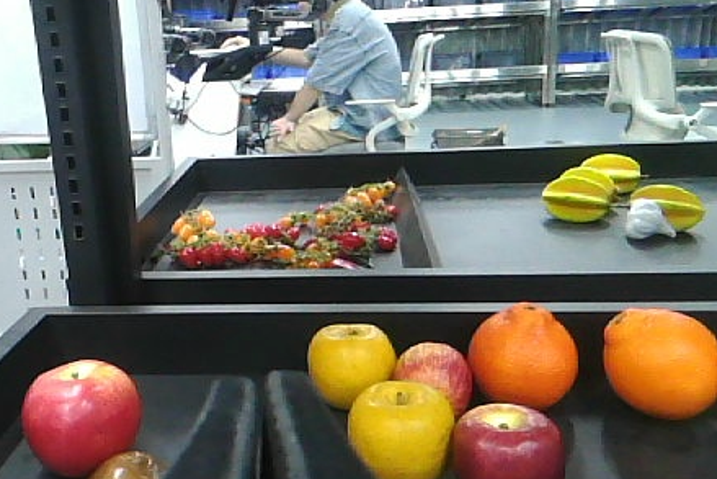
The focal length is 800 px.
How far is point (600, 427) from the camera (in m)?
0.709
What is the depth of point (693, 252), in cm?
112.2
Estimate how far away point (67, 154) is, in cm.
83.6
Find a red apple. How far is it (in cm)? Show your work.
Location: (510, 461)
Opposite edges: (453, 462), (565, 462)
Span in pixels = 565 - 453 = 112 px
Real span ~ 7.7 cm
Distance from the camera = focal length * real span / span in pixels = 800 * 7.7 / 112 = 55.0 cm
